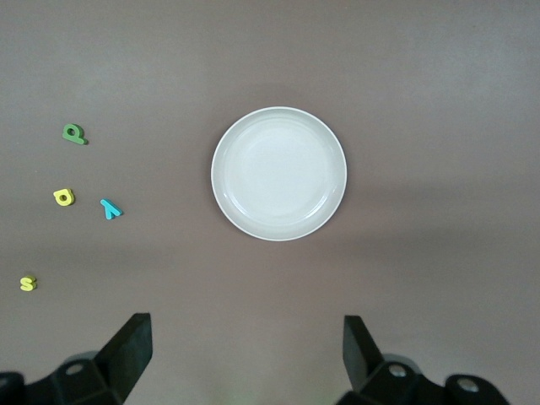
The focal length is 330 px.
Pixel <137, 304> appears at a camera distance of 557 mm.
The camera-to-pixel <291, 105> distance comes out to 477 mm.
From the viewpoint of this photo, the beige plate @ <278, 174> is 497 mm away.
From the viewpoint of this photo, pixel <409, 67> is 464 mm away.
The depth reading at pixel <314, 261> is 536 mm.
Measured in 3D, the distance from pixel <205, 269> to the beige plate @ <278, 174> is 200 mm.
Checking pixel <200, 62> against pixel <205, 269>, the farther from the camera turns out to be pixel <205, 269>.
